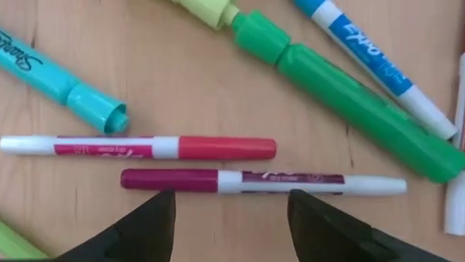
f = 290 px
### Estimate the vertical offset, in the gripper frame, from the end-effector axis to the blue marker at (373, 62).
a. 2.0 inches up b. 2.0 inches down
a

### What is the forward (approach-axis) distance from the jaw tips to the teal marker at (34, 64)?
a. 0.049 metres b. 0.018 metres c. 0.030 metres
a

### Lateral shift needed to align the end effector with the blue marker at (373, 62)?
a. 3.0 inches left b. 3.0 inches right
b

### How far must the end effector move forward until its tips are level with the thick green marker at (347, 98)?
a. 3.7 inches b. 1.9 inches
b

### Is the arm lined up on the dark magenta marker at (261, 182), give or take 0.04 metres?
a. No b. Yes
b

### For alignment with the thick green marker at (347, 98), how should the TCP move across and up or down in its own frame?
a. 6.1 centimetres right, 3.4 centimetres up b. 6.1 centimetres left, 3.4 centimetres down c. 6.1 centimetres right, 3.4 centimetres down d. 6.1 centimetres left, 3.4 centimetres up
a

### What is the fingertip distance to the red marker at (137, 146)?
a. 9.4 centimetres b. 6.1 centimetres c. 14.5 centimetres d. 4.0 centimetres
b

